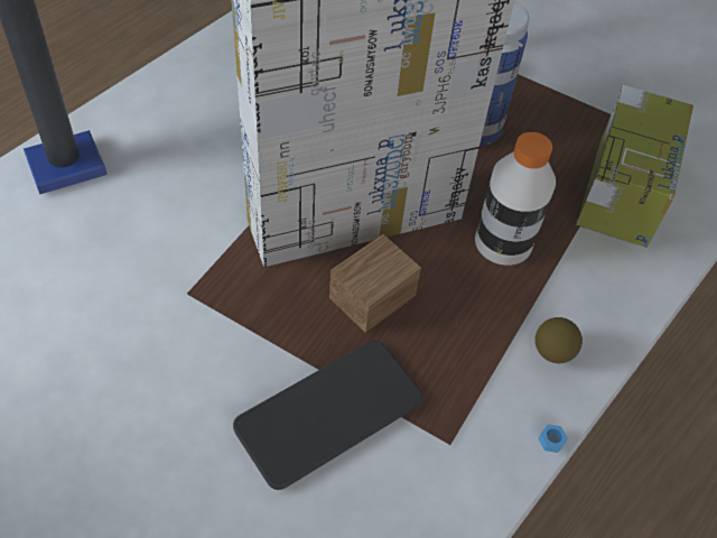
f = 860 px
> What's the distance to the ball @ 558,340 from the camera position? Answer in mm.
717
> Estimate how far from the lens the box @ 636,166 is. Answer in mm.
784
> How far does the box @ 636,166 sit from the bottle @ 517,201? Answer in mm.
135
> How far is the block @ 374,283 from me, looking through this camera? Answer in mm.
731
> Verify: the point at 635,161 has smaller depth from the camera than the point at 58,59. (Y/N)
Y
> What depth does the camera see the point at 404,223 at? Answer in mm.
807
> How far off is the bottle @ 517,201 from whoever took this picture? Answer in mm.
732
